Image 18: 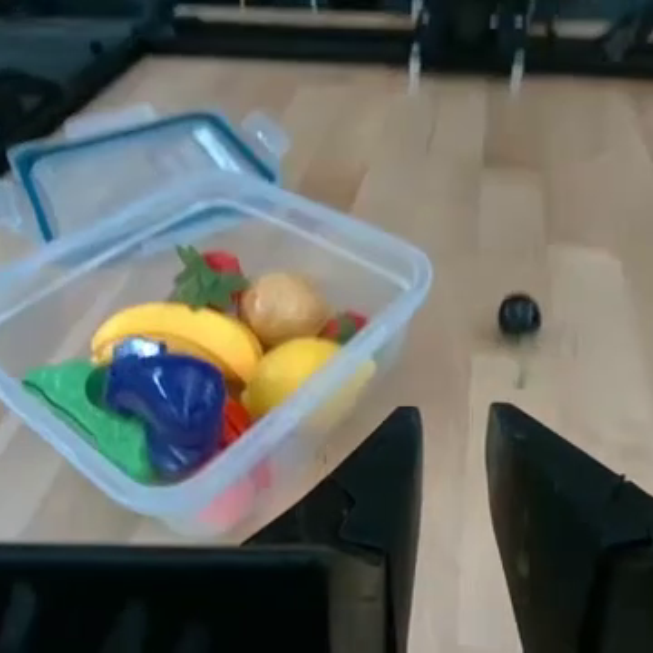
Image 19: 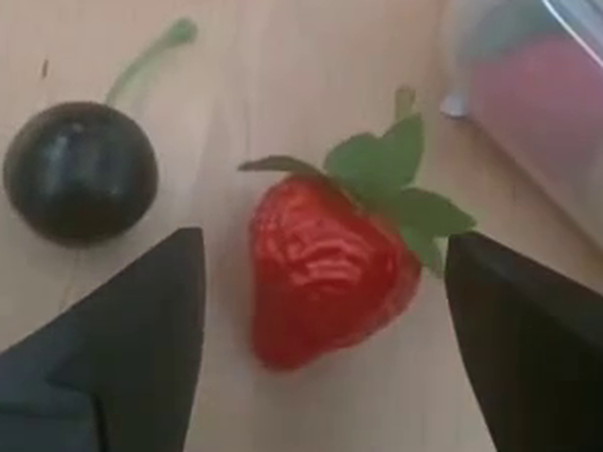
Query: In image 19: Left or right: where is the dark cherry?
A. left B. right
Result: A
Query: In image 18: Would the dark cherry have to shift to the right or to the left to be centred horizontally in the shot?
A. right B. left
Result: B
